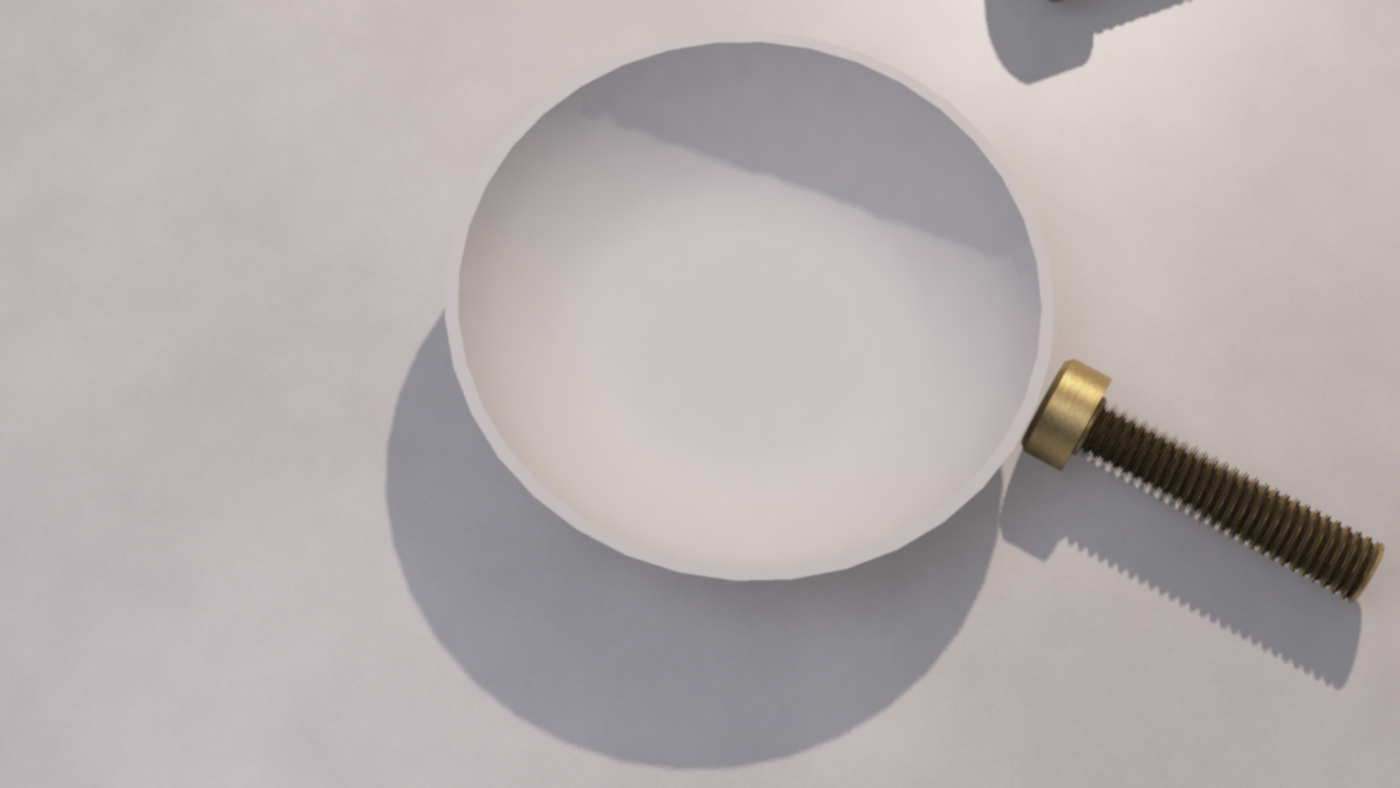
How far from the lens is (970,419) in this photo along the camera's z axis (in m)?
0.469

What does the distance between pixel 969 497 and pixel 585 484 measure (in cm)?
8.7

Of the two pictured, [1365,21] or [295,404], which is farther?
[1365,21]

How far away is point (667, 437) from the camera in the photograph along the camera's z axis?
480 mm

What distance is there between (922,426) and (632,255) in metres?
0.083

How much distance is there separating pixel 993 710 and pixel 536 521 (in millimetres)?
114

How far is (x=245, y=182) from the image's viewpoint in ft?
1.667

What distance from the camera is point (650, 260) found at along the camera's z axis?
1.633 feet

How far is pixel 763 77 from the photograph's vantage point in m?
0.498

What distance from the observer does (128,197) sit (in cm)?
50.6

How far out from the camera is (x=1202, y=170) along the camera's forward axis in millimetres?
516

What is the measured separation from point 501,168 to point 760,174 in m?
0.068

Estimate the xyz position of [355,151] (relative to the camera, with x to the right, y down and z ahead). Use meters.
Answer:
(-0.087, -0.061, 0.512)

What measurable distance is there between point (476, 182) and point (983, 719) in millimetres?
170

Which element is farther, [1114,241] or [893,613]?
[1114,241]

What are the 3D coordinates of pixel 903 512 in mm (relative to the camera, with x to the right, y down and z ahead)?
(46, 27, 456)

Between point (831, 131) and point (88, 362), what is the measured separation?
0.620 feet

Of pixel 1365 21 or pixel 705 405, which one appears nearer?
pixel 705 405

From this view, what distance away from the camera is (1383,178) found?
0.517 meters

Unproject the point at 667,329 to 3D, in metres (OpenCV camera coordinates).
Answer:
(-0.008, -0.016, 0.491)

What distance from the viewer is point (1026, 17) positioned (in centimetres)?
53.3
